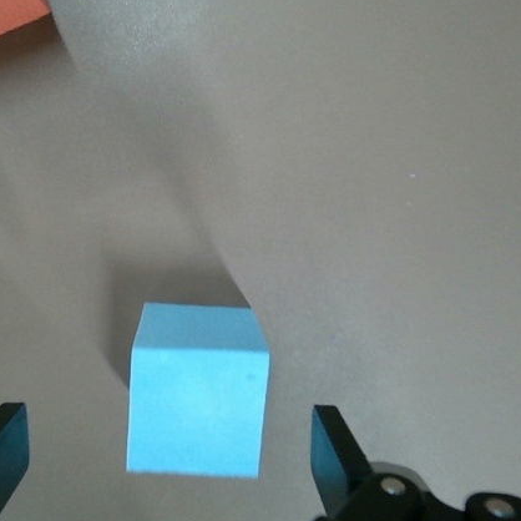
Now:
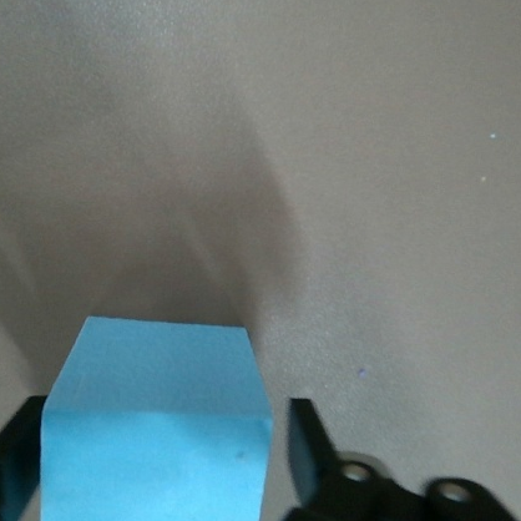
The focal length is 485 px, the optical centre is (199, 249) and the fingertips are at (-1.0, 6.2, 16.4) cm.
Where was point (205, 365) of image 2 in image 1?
[226, 329]
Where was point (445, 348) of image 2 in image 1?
[391, 321]
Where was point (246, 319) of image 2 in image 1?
[251, 303]
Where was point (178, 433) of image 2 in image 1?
[212, 363]
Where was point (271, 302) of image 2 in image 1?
[268, 291]
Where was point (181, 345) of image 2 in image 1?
[210, 317]
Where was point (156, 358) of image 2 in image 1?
[194, 325]
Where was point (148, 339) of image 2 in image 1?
[188, 314]
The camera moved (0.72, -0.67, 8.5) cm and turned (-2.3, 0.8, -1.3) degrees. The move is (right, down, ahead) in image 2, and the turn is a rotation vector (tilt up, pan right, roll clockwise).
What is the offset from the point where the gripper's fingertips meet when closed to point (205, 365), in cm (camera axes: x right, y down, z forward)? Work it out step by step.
In image 1: (226, 329)
Lens distortion: small
With the camera's turn undone = (226, 329) rotated by (2.3, -0.8, 1.3) degrees = (217, 310)
Parallax in y = 310 − 365 = -55 px
Pixels from centre = 310 − 249 = 61 px
Depth = (focal length × move down − pixels from centre × move ahead) ÷ parallax = (485 × (-0.67) − 61 × 8.5) ÷ (-55) = (-324.95 − 518.5) ÷ (-55) = -843.45 ÷ (-55) = 15.3 cm
Right of the camera = (x − centre x) × depth ÷ focal length = (205 − 199) × 15.3 ÷ 485 = 0.2 cm
Down from the camera = (y − centre y) × depth ÷ focal length = (365 − 249) × 15.3 ÷ 485 = 3.7 cm
From the fingertips = (right, down, depth) − fingertips = (0.2, 3.7, 15.3) − (-1.0, 6.2, 16.4) = (1.2, -2.5, -1.1) cm
Between the fingers? no
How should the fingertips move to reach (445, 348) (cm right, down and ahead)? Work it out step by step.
In image 1: (391, 321)
Lens distortion: small
With the camera's turn undone = (391, 321) rotated by (2.3, -0.8, 1.3) degrees = (381, 305)
Parallax in x = 381 − 445 = -64 px
Pixels from centre = 381 − 199 = 182 px
Depth = (focal length × move right − pixels from centre × move ahead) ÷ parallax = (485 × 0.72 − 182 × 8.5) ÷ (-64) = (349.2 − 1547) ÷ (-64) = -1197.8 ÷ (-64) = 18.7 cm
Right of the camera = (x − centre x) × depth ÷ focal length = (445 − 199) × 18.7 ÷ 485 = 9.5 cm
Down from the camera = (y − centre y) × depth ÷ focal length = (348 − 249) × 18.7 ÷ 485 = 3.8 cm
From the fingertips = (right, down, depth) − fingertips = (9.5, 3.8, 18.7) − (-1.0, 6.2, 16.4) = (10.5, -2.4, 2.3) cm
Between the fingers? no
